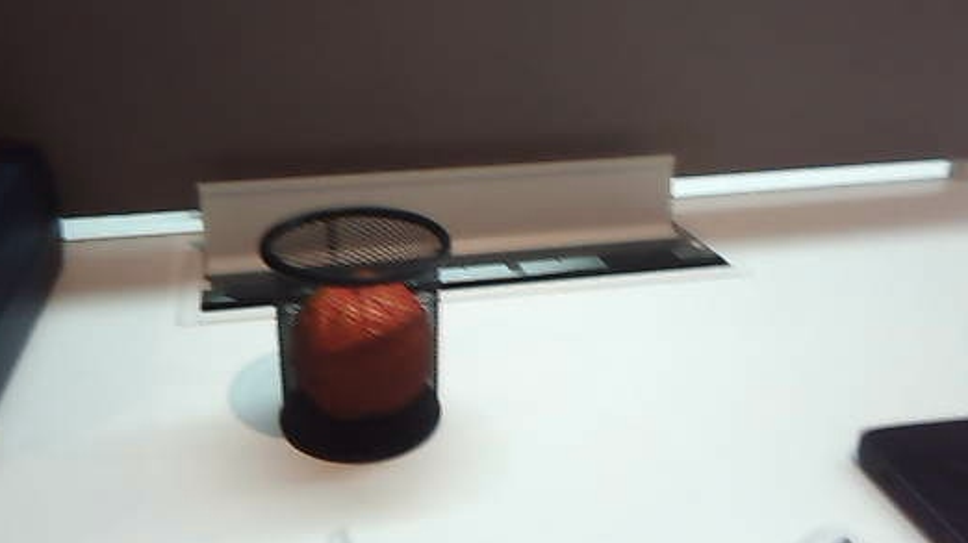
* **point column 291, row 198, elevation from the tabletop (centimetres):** 4.0
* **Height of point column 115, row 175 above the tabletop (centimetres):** 5.4
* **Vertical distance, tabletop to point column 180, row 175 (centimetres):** 5.2
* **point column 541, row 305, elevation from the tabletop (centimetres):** 0.0
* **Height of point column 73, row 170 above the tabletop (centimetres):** 6.0
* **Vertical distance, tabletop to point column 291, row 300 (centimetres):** 7.4
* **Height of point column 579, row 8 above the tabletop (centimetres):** 16.6
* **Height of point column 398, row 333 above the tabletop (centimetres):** 6.2
